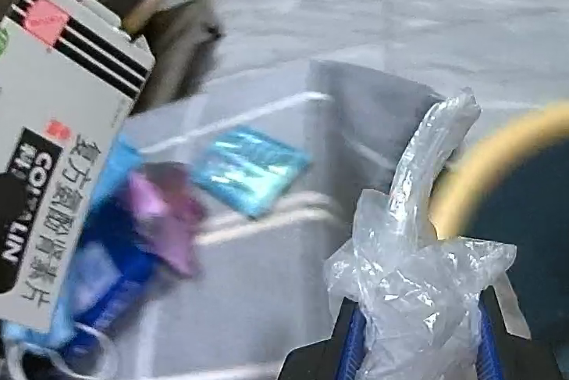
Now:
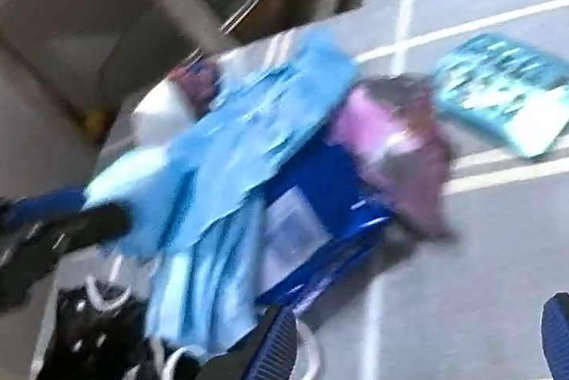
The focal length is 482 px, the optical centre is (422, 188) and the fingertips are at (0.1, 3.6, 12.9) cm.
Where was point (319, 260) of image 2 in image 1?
[114, 292]
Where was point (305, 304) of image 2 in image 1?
[107, 323]
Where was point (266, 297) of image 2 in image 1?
[80, 317]
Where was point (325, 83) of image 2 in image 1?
[117, 168]
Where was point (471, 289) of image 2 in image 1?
[208, 310]
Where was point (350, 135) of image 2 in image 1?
[130, 205]
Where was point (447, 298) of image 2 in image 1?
[194, 316]
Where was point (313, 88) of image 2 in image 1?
[107, 172]
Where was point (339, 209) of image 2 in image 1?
[125, 257]
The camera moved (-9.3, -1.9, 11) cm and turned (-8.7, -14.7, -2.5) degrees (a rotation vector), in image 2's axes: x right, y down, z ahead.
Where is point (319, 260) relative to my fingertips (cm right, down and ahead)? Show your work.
Match in image 1: (114, 292)
Lens distortion: too large to triangulate
Estimated depth ≈ 24.0 cm
Right of the camera = (x - centre x) * depth / focal length = (319 - 422) * 24.0 / 482 = -5.1 cm
Down from the camera = (y - centre y) * depth / focal length = (260 - 188) * 24.0 / 482 = 3.6 cm
Offset = (right, down, depth) - fingertips = (-5.1, 3.6, 24.0) - (0.1, 3.6, 12.9) = (-5.2, 0.0, 11.1) cm
Between the fingers? no
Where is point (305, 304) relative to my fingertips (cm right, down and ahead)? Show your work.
Match in image 1: (107, 323)
Lens distortion: too large to triangulate
Estimated depth ≈ 24.1 cm
Right of the camera ≈ -6.1 cm
Down from the camera ≈ 6.0 cm
Offset = (right, down, depth) - fingertips = (-6.1, 6.0, 24.1) - (0.1, 3.6, 12.9) = (-6.2, 2.4, 11.2) cm
Between the fingers? no
